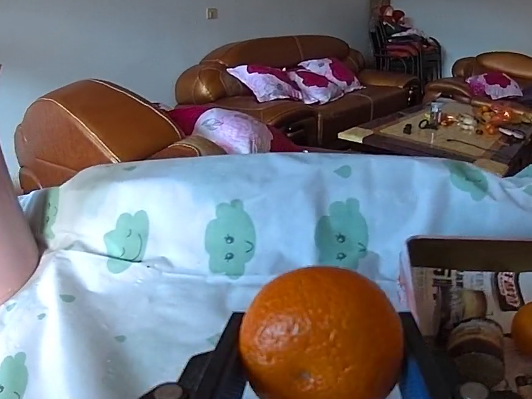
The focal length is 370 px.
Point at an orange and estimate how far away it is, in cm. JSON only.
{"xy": [319, 332], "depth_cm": 8.9}
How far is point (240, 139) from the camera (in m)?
1.273
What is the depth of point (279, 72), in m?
2.364
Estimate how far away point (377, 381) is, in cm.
8.9
